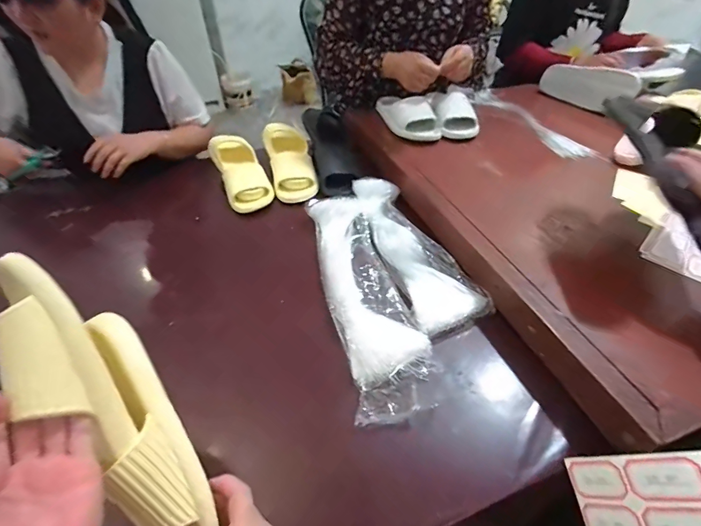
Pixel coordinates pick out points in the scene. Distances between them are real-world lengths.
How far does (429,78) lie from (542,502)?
1.198 meters

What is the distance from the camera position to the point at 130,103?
36.63 inches

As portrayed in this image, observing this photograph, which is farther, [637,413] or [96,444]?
[637,413]

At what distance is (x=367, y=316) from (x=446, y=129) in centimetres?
58.6

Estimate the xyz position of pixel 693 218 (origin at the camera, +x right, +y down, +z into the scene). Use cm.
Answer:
(44.9, -5.8, 47.9)

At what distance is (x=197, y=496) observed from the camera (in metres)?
0.335

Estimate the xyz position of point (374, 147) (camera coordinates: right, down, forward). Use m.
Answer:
(0.064, -0.312, 0.991)

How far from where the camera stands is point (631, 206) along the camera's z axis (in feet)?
2.368

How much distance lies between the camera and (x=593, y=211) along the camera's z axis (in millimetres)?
711

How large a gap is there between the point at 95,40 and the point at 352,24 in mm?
622

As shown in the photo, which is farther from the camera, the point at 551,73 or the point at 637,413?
the point at 551,73

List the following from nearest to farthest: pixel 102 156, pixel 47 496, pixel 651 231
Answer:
pixel 47 496
pixel 651 231
pixel 102 156

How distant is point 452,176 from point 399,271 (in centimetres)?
30.6

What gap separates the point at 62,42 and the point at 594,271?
3.597ft

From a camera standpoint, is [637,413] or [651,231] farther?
[651,231]

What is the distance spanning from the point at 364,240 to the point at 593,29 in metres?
1.185

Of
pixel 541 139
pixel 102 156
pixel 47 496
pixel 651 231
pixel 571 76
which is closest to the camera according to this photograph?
pixel 47 496

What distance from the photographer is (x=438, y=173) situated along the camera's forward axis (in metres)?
0.832

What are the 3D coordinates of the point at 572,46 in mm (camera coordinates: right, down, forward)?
(744, -724, 1223)

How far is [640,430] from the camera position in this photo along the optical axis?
407mm

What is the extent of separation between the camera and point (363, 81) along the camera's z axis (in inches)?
40.60

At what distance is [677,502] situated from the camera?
283 millimetres

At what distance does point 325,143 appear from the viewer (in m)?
0.972
